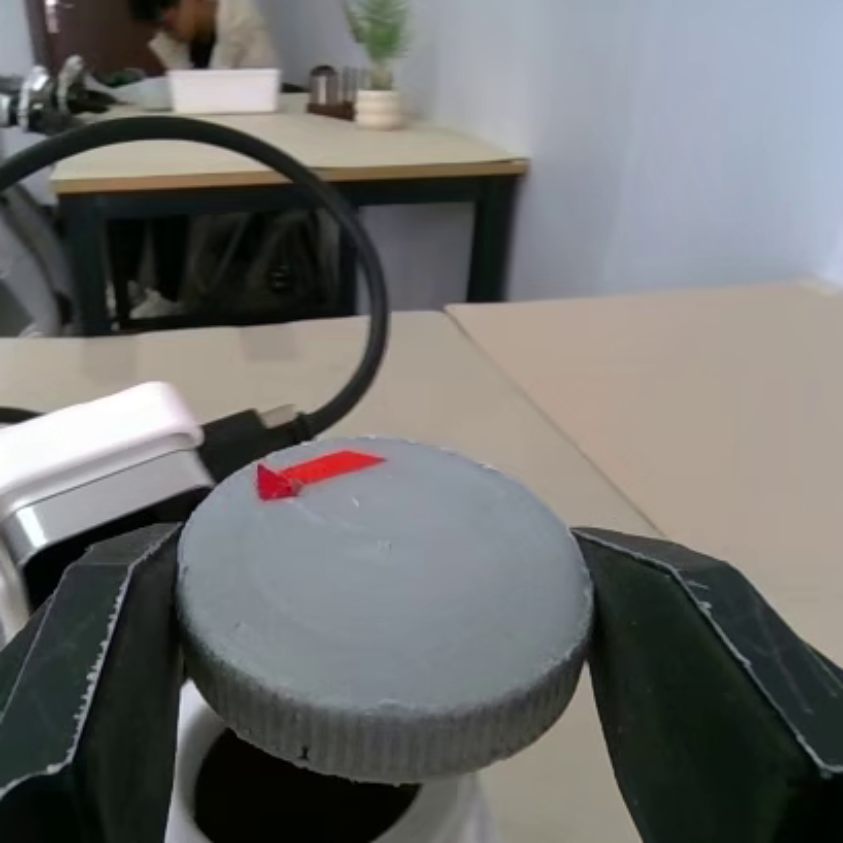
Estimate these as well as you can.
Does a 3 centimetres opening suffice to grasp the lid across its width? No.
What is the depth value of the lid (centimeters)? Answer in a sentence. Judging by eye, the lid is 8.8 centimetres from the camera.
